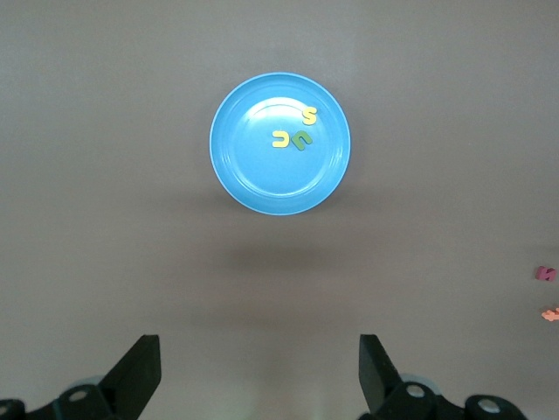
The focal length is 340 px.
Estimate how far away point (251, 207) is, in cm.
49.7
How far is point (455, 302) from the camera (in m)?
0.558
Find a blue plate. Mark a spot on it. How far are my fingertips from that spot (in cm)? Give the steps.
Where the fingertips would meet: pixel (260, 342), depth ≈ 16.4 cm
Blue plate: pixel (280, 142), depth ≈ 48.8 cm
Ahead = object depth - fingertip depth = 48.8 - 16.4 = 32.4 cm
Right of the fingertips ≈ 0.8 cm
Down from the fingertips ≈ -16.5 cm
Distance = √(ahead² + right² + down²) = √(32.4² + 0.8² + (-16.5)²) = 36.4 cm
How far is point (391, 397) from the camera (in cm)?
10.3
